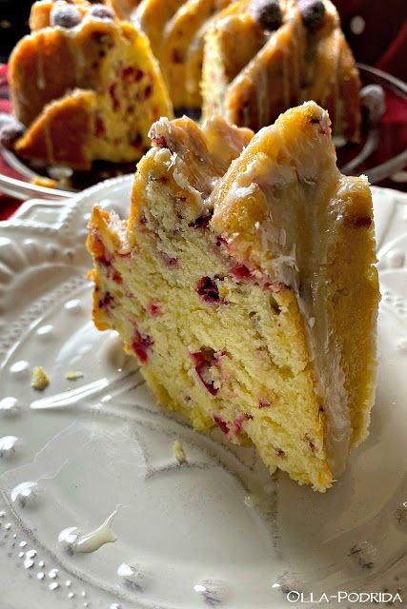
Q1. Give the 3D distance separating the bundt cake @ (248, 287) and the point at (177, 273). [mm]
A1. 27

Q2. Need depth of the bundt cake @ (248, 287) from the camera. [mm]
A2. 264

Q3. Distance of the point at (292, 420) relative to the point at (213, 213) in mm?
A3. 54

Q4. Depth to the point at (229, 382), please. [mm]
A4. 289

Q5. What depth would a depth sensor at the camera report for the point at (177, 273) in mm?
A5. 284

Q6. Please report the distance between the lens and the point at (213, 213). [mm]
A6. 266

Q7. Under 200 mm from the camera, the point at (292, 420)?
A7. no

